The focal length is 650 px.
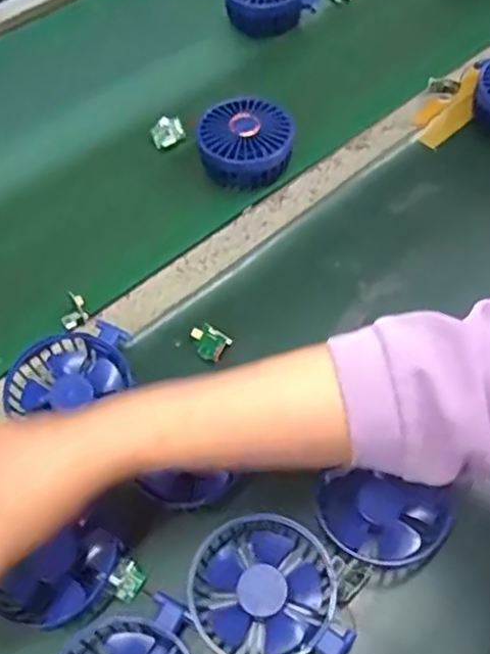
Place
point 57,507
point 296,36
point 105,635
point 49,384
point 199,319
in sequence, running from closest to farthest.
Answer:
point 57,507 < point 105,635 < point 49,384 < point 199,319 < point 296,36

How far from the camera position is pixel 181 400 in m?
0.337

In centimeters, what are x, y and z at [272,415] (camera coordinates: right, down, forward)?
(1.4, 4.6, 33.7)

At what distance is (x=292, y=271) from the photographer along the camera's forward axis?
54.1cm

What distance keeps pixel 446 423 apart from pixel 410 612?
16.7 cm

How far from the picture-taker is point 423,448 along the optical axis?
1.150 ft

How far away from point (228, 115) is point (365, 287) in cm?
20.3

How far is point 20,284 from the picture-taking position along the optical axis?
56.7 cm

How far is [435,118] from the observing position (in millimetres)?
637

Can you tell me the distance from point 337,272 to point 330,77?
35.3cm

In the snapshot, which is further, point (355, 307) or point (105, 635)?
point (355, 307)

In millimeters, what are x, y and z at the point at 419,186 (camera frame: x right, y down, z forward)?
(157, -126, 590)

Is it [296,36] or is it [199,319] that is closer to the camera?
[199,319]

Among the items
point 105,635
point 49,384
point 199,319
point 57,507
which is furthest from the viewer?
point 199,319

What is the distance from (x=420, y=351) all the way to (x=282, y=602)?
0.591 ft

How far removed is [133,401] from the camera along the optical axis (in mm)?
337

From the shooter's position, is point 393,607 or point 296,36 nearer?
point 393,607

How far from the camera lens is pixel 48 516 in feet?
1.028

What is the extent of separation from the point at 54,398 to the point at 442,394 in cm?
27.2

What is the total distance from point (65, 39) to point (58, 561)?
597 millimetres

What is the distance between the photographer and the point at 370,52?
2.555 feet

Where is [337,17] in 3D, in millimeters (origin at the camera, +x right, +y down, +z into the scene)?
(106, -352, 759)

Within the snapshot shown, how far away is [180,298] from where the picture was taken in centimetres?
54.3
